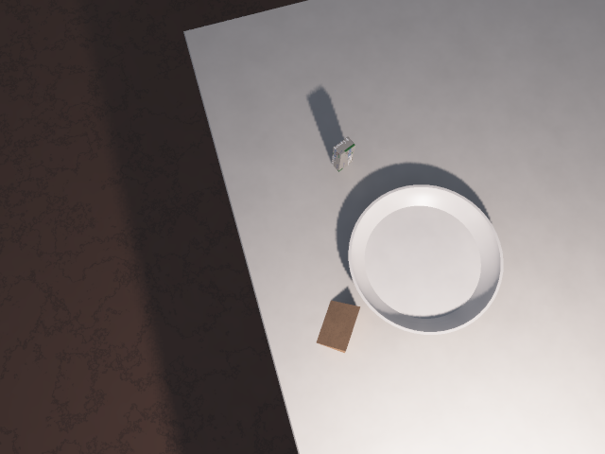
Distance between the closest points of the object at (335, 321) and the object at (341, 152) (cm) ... 21.8
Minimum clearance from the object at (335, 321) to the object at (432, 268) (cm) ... 1.0
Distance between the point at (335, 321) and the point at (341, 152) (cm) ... 26.3
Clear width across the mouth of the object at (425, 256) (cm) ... 23.2
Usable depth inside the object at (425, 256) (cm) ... 2.4
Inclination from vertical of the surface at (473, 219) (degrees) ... 46
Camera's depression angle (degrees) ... 73
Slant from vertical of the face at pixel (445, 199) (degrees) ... 44
